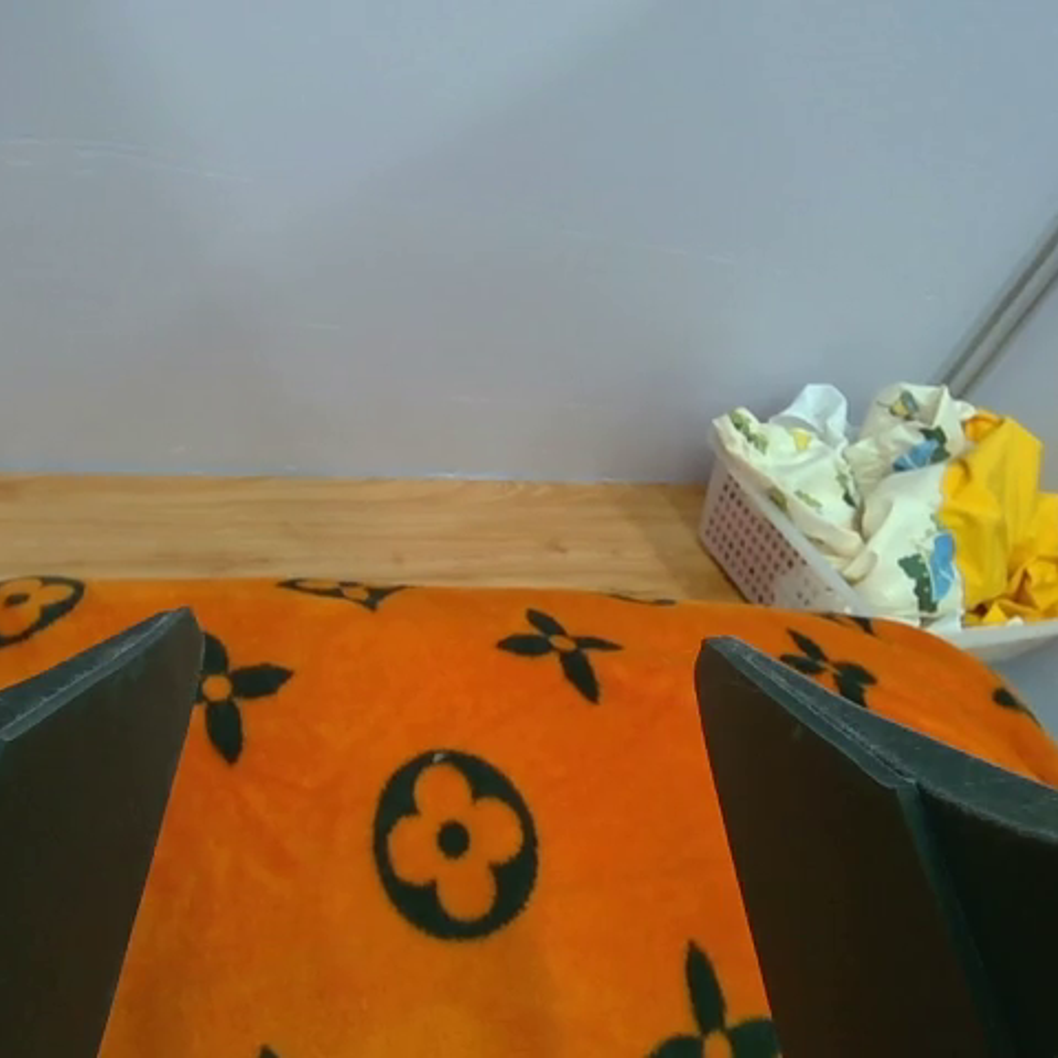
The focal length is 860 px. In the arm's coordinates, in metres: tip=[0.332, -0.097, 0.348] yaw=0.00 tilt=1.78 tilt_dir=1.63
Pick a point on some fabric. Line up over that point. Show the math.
Fabric: pixel (459, 816)
Spot straight below the gripper: (294, 1027)
Gap right in the picture ~ 0.043 m
Gap up in the picture ~ 0.066 m
Picture right, in the arm's axes = (cos(yaw), sin(yaw)) = (cos(0.00), sin(0.00)) = (1.000, 0.000)
Picture up, in the arm's axes = (-sin(yaw), cos(yaw)) = (0.000, 1.000)
Move = gap right * picture right + gap up * picture up = 0.043 * (1.000, 0.000) + 0.066 * (0.000, 1.000) = (0.043, 0.066) m
Target = tip + move = (0.332, -0.097) + (0.043, 0.066) = (0.375, -0.031) m
Length of the move = sqrt(0.043**2 + 0.066**2) = 0.079 m
Lined up to begin with (within 0.02 m)? 0.079 >= 0.02, so no
